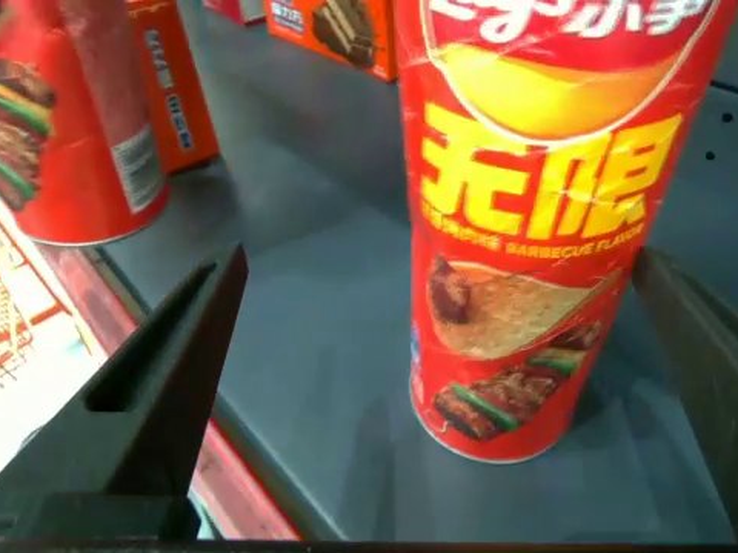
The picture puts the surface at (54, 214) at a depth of 21.8cm.
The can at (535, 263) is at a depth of 11.0cm.
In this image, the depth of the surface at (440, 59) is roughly 8.9cm.
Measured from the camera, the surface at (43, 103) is 18.8cm away.
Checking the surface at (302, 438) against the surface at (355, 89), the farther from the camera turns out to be the surface at (355, 89).
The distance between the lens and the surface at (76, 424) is 7.6cm.
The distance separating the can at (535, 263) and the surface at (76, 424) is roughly 9.0cm.
